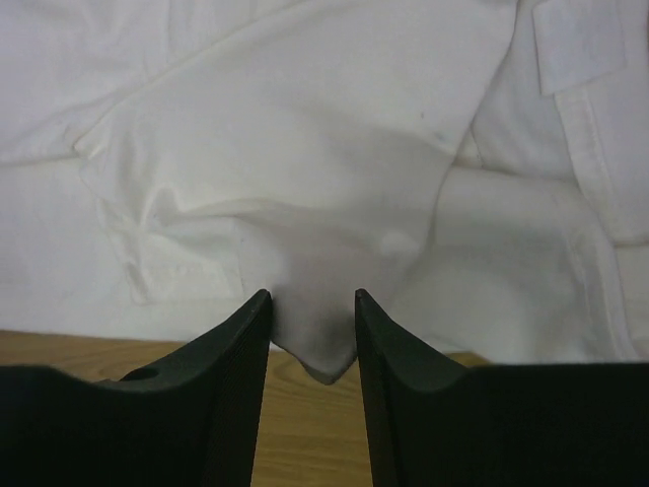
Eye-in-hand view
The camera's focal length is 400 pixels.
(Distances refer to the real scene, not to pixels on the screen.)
Q1. What's the length of the vector from point (479,182) to point (381,38)?
A1. 6.9 cm

Q2. Can you tell me which is farther away, point (288,392) or point (533,229)?
A2. Point (288,392)

Q3. How far back from the lens is point (479,182)?
A3. 15.0 cm

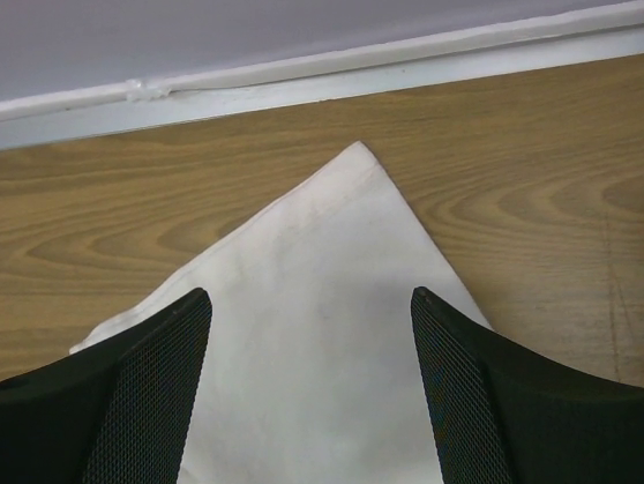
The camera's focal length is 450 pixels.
Q4. What's the length of the vector from point (98,325) to point (227,245)?
A4. 8.7 cm

Q5. Can you tell me which is farther away, point (201,348) or point (284,267)?
A5. Point (284,267)

Q6. How far back from the lens is point (152,51)?
A6. 23.9 cm

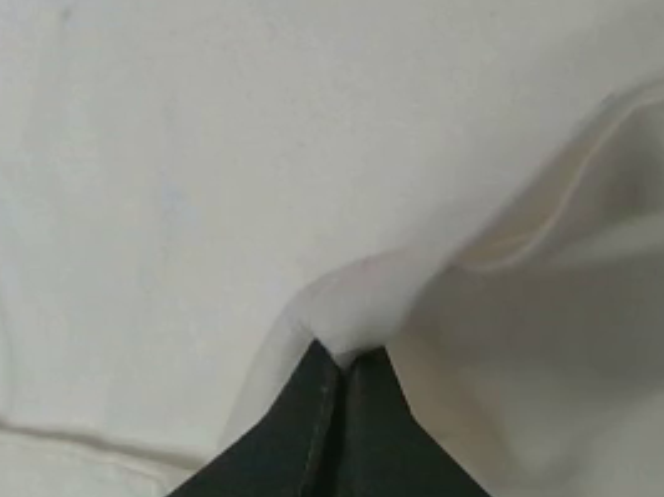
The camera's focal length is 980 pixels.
Q7. What's the length of the vector from point (299,311) to point (446,98)?
A7. 6.2 cm

Q8. Can you tell me which is farther away, point (267,180) or point (446,98)?
A8. Point (267,180)

Q9. How far back from the lens is point (108,100)?
A9. 24.3 cm

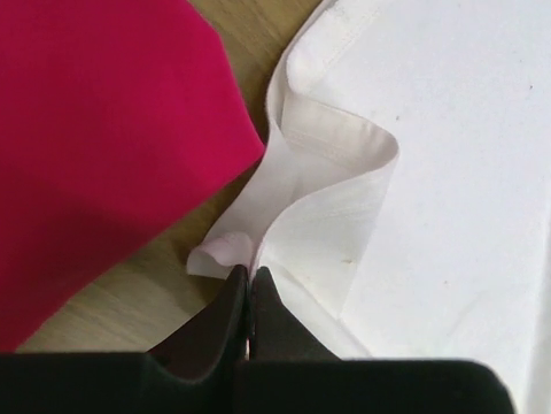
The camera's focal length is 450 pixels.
Q10. What's the length of the vector from point (185,83) to point (169,290)?
A10. 7.9 cm

Q11. Can you tell me which is farther away, point (222,24) or point (1,346)?
A11. Point (222,24)

Q12. How far back from the lens is point (185,83)?
A12. 15.6 cm

